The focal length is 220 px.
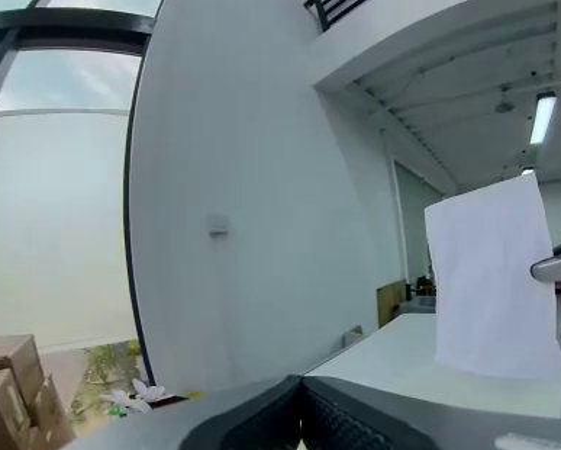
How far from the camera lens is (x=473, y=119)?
213.3cm

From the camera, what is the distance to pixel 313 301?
125.0 centimetres

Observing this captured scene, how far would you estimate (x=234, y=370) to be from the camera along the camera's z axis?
0.870 m

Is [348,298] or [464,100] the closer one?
[348,298]

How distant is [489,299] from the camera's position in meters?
0.230

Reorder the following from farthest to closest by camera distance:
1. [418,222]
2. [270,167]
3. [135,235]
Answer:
[418,222] → [270,167] → [135,235]

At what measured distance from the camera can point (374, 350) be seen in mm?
550

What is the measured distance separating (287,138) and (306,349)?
1291mm

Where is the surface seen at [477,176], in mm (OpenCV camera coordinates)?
(4209, -1274, 3791)

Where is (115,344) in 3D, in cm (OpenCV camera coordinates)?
(-85.6, 55.8, 86.0)

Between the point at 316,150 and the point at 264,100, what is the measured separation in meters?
0.470

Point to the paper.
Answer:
(487, 283)

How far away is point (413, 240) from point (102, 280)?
3.337 metres

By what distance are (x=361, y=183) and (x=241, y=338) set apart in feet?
5.017

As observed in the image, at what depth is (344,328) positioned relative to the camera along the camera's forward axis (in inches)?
53.84

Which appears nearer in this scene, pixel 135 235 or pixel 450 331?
pixel 450 331

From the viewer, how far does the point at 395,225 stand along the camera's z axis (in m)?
2.122

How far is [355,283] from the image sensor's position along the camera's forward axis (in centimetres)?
152.9
